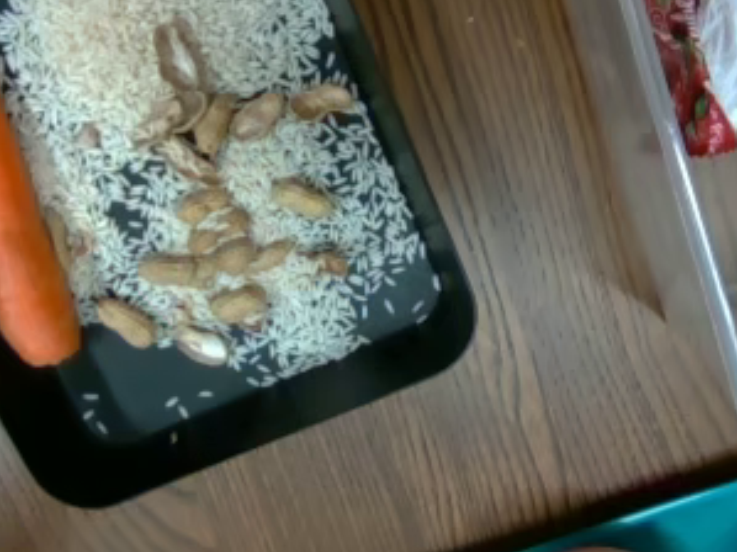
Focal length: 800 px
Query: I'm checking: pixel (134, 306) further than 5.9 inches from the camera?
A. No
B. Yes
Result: B
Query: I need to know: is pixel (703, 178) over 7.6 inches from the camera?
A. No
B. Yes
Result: B
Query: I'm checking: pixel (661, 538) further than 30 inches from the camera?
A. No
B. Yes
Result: A
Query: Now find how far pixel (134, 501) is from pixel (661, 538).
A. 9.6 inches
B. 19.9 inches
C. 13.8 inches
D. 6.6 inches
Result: A
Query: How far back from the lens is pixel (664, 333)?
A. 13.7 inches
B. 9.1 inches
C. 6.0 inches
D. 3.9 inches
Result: A
